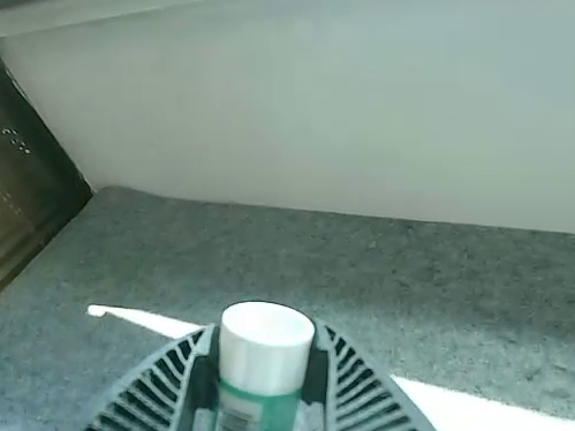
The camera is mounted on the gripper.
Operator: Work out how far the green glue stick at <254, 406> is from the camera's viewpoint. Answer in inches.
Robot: 4.6 in, roughly.
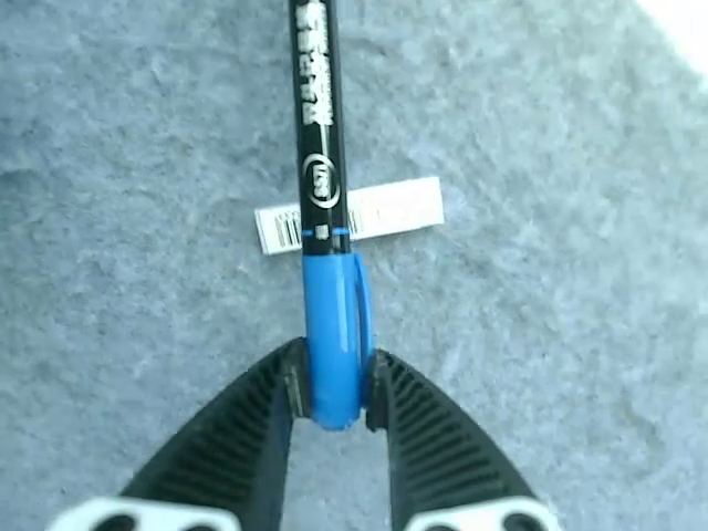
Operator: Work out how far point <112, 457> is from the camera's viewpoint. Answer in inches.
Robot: 7.9 in, roughly.
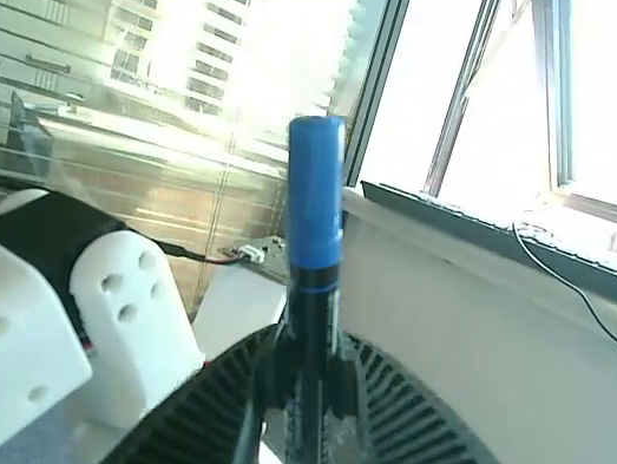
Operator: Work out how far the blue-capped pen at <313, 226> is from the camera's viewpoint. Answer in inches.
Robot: 4.0 in, roughly.
